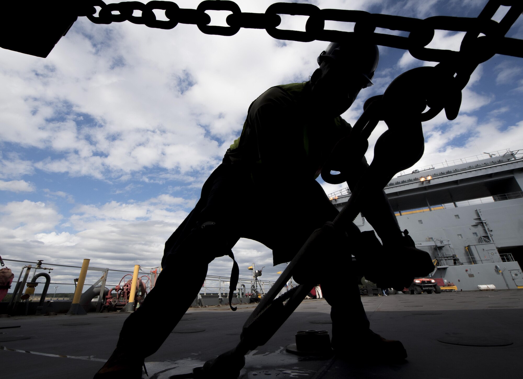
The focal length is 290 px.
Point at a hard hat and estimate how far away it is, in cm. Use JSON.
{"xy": [354, 57], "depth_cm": 124.2}
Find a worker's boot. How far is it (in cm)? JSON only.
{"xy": [368, 346], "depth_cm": 122.2}
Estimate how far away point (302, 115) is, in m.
1.312
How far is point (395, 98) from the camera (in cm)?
83.2
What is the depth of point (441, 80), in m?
0.819
